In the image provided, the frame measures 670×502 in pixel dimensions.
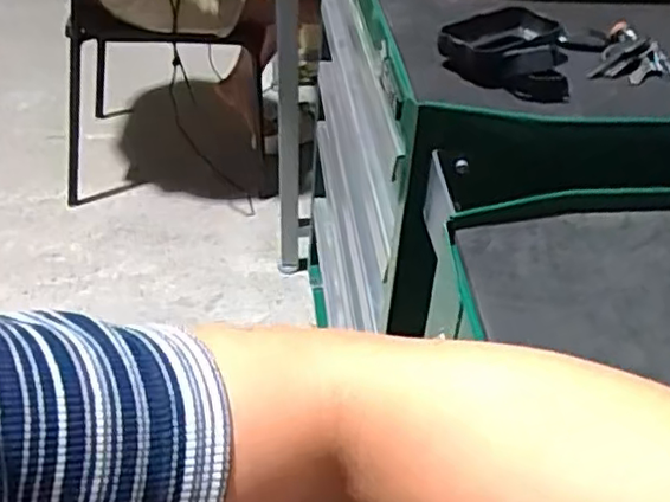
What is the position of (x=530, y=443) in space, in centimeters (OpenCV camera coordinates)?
(6.3, 6.1, 23.6)

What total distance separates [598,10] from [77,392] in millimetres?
635

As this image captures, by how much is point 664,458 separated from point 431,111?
0.999 ft

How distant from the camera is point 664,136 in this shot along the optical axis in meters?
0.514

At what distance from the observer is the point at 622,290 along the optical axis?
1.211ft

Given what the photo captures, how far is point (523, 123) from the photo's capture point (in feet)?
1.622

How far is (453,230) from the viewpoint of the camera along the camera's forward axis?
0.397 meters

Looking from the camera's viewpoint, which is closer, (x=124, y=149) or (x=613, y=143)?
(x=613, y=143)

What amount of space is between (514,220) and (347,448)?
0.200 meters

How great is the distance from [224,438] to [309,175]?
1.717 meters

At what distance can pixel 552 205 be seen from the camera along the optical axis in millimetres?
414

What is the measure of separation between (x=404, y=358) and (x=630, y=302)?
158mm

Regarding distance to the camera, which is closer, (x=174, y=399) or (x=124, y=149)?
(x=174, y=399)

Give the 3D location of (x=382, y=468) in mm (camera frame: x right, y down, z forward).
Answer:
(17, 73, 251)

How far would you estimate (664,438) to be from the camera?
0.770ft

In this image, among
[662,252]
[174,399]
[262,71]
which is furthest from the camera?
[262,71]

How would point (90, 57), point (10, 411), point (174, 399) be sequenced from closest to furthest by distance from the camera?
point (10, 411), point (174, 399), point (90, 57)

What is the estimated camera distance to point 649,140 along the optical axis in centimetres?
51.7

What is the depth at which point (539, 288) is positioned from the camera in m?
0.367

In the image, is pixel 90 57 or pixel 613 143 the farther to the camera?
pixel 90 57

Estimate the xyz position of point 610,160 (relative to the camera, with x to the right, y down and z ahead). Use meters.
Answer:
(0.207, -0.068, 0.536)

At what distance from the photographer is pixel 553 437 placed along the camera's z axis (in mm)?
236

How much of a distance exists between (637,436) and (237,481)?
130mm
